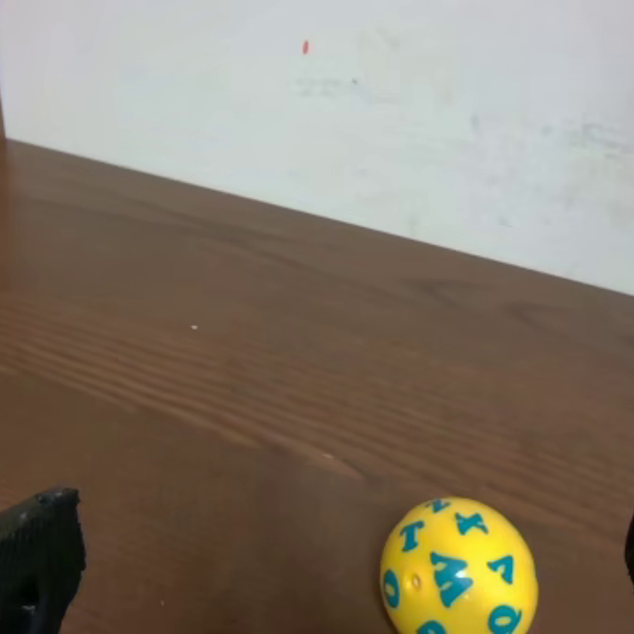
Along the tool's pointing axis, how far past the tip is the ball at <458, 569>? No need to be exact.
The ball at <458, 569>: 3 inches.

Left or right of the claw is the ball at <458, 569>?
Right, no doubt.

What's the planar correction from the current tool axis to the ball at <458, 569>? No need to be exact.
Go 2 inches right and 4 inches down.

